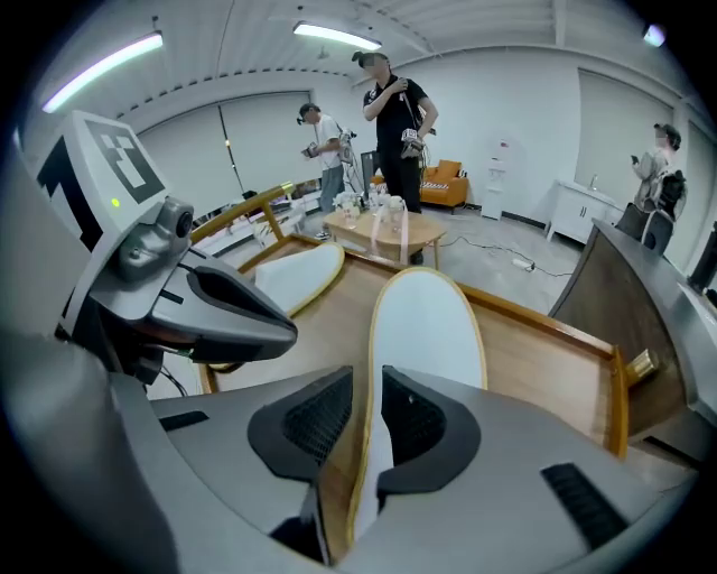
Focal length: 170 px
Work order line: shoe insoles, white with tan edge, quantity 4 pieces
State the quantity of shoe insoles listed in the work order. 4 pieces
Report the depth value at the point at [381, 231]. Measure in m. 0.91m
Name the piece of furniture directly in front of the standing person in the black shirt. a light wooden table
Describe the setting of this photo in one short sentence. It is a bright indoor room with white walls, a grey floor and several people standing around.
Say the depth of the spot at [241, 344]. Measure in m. 0.08m
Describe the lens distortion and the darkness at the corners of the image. strong fisheye curvature with black corners
